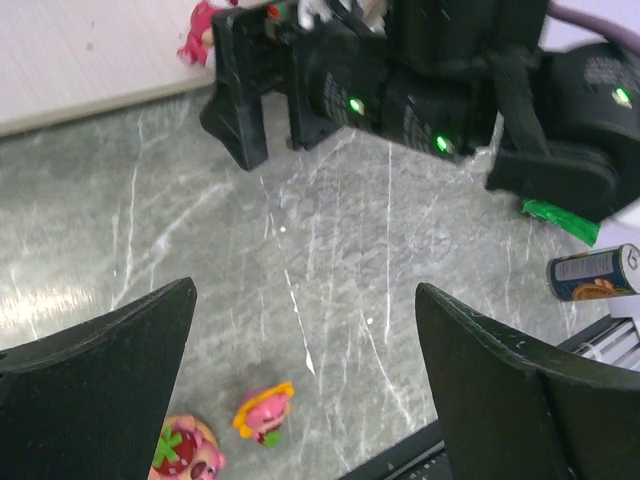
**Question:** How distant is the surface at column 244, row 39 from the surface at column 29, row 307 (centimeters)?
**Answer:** 25.6 centimeters

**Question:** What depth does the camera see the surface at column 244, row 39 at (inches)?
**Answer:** 8.7 inches

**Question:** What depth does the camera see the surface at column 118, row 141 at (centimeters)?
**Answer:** 35.7 centimeters

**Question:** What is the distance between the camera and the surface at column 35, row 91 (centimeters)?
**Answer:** 27.5 centimeters

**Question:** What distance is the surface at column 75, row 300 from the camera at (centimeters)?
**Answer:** 31.3 centimeters

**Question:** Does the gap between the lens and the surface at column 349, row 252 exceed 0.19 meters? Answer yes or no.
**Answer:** yes

